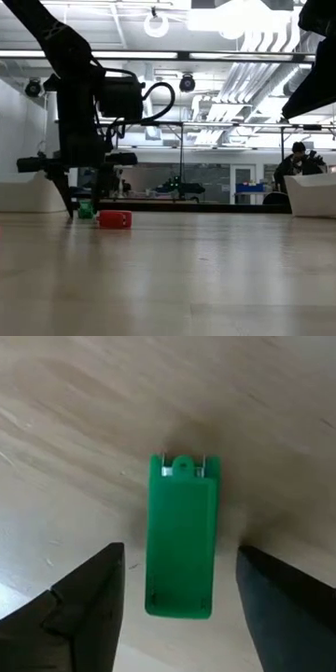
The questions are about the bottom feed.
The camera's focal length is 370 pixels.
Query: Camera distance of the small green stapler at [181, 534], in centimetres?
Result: 8.5 cm
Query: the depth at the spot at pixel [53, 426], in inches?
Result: 3.9 in
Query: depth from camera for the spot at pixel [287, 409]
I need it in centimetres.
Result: 9.1 cm
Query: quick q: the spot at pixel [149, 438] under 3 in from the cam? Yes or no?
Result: no
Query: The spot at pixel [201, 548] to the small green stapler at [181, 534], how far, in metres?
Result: 0.005 m
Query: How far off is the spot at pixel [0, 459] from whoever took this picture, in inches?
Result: 4.1 in
